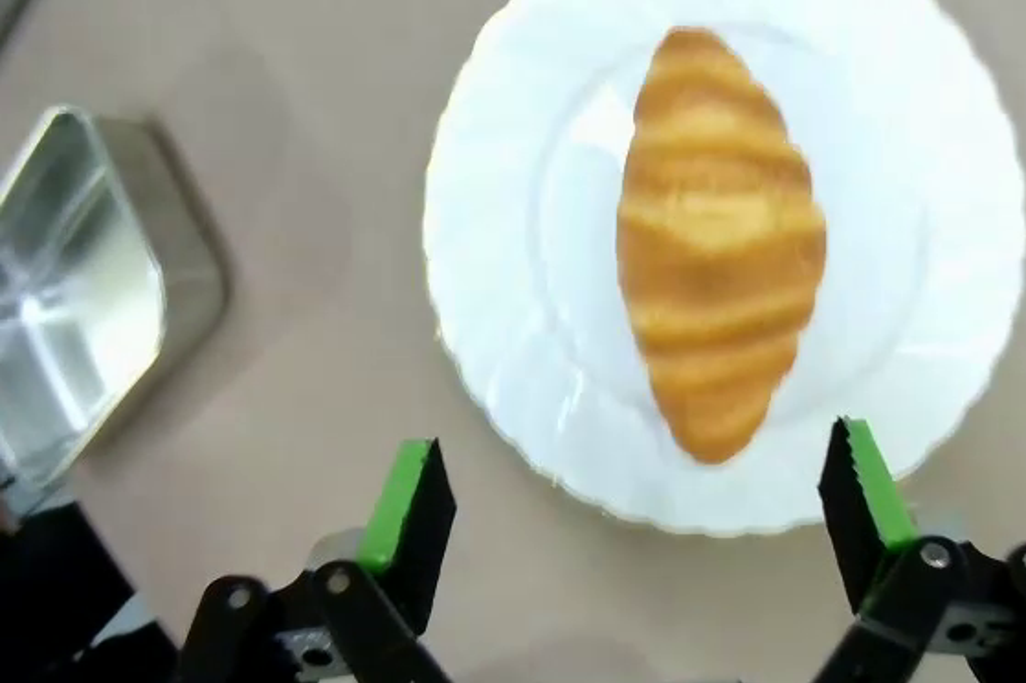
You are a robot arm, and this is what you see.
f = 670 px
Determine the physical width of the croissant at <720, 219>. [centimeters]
6.6
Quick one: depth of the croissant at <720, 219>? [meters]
0.194
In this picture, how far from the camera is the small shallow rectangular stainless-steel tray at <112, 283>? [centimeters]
28.8
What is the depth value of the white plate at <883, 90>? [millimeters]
217
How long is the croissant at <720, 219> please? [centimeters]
14.2
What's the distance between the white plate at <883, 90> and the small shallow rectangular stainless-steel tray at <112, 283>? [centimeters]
36.9
